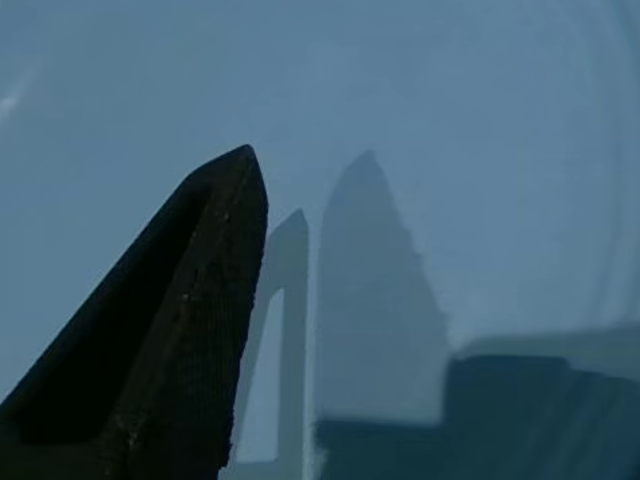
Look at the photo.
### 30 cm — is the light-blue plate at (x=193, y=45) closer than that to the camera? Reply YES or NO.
YES.

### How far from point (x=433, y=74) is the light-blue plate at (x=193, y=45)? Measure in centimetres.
About 5 cm apart.

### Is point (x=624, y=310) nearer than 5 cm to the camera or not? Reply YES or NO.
NO.

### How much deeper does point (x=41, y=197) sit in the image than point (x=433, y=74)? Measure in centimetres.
Depth difference is 3 cm.

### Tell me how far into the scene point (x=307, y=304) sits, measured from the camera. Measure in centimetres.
The camera is 16 cm from point (x=307, y=304).

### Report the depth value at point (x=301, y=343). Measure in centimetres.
Close to 16 cm.

